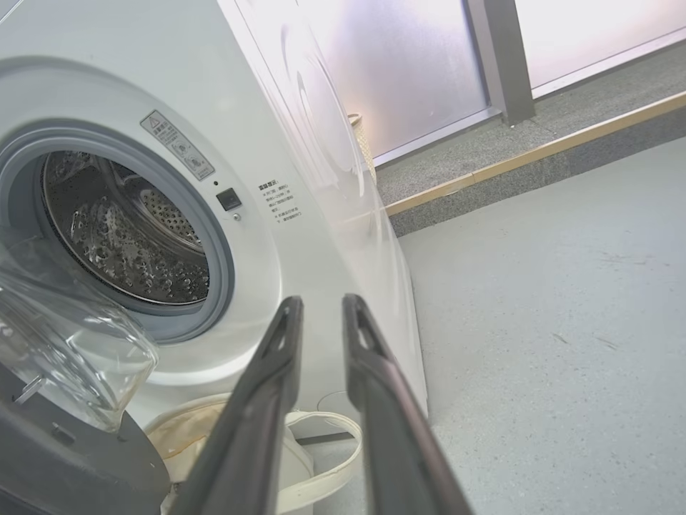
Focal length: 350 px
the spot at pixel column 583, row 449 distance to camera (centimeters) = 48.8
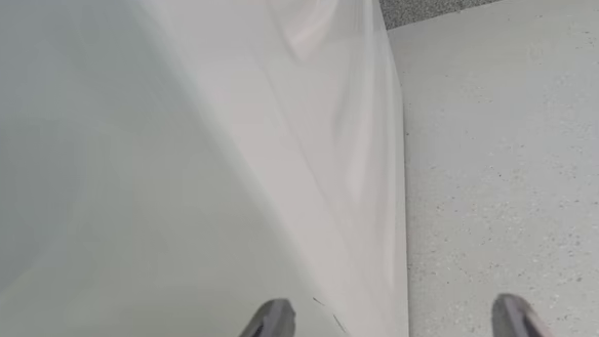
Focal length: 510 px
the spot at pixel column 200, row 301 distance to camera (centimeters) = 23.8
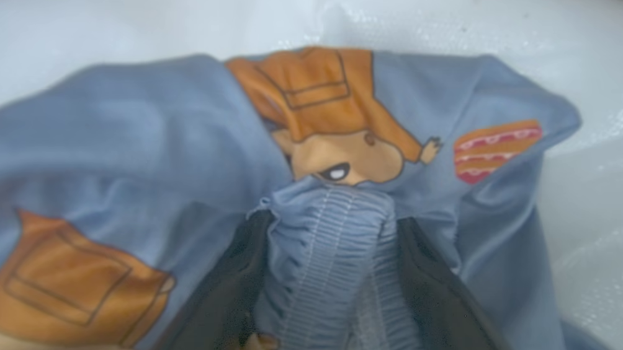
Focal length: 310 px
the spot at pixel column 596, row 88 distance to camera (centimeters) = 16.9
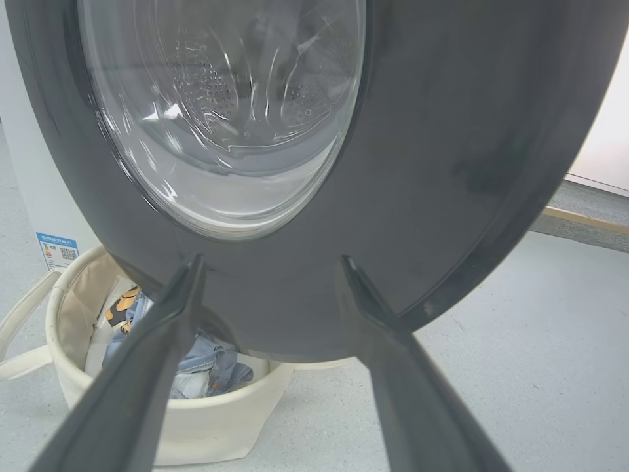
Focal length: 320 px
the spot at pixel column 587, row 270 distance to camera (centimeters) = 120.2
